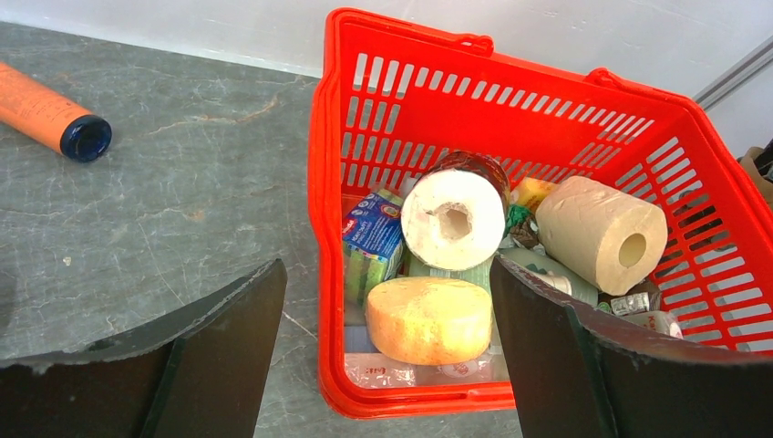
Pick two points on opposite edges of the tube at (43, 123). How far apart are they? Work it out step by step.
True size ≈ 5.5 cm
Edge pixels: (34, 139), (60, 94)
Size in the image = √((60 - 34)² + (139 - 94)²) = 52 px
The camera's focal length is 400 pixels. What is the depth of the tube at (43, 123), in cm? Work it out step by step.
Distance from the camera = focal length · true size / size in the image = 400 · 5.5 / 52 = 42.3 cm
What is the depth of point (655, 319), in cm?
43.7
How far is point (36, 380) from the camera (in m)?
0.04
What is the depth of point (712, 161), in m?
0.43
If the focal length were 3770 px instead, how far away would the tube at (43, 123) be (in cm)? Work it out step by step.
Distance from the camera = focal length · true size / size in the image = 3770 · 5.5 / 52 = 398.8 cm
